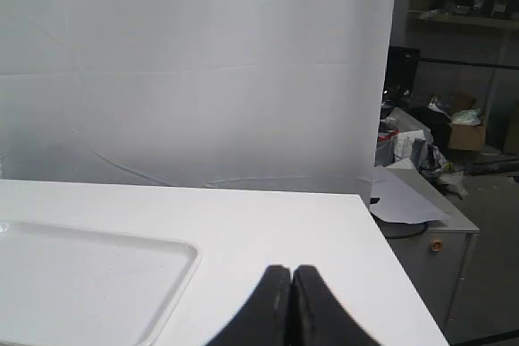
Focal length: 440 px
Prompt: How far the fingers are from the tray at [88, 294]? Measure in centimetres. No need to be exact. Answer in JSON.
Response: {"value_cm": 40}

